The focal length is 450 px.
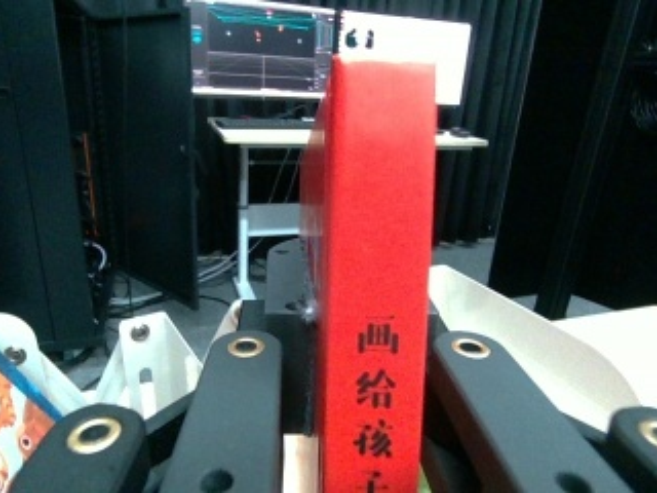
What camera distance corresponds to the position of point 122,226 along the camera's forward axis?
69.74 inches

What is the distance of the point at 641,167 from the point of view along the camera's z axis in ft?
4.892

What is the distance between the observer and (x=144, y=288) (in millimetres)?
2059

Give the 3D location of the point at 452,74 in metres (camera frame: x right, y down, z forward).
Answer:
(0.564, -0.789, 2.099)

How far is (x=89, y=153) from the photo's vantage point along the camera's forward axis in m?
1.712

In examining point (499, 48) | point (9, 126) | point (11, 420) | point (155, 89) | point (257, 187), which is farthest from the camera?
point (499, 48)

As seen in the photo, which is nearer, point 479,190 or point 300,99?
point 300,99

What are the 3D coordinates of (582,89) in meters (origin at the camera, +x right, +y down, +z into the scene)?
(0.808, -0.505, 1.494)

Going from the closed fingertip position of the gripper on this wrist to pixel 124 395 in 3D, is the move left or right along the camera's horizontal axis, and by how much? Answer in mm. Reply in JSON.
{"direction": "left", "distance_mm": 103}

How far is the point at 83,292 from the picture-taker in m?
1.358

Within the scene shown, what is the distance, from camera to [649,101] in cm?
146.4

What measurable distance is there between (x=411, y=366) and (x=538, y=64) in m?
1.623

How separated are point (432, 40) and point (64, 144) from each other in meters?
1.567

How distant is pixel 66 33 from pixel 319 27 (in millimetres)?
961

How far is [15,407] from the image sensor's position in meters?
0.163

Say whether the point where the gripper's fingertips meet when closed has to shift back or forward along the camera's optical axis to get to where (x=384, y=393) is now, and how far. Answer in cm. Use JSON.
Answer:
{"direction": "back", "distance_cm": 5.6}

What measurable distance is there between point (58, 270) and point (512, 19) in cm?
245.5

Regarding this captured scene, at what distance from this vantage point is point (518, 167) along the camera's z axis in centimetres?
153.5

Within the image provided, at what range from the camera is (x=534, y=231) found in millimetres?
1636

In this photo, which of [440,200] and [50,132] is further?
[440,200]

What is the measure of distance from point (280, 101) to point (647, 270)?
4.863ft

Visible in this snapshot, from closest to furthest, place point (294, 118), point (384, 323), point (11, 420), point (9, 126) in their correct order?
1. point (384, 323)
2. point (11, 420)
3. point (9, 126)
4. point (294, 118)

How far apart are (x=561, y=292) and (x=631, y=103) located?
66.4 cm

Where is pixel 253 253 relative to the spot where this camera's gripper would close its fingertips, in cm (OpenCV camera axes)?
(-41.5, 3.2, 230.0)

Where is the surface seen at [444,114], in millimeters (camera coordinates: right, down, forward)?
(606, -702, 2416)

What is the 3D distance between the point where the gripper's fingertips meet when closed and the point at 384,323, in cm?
5.7
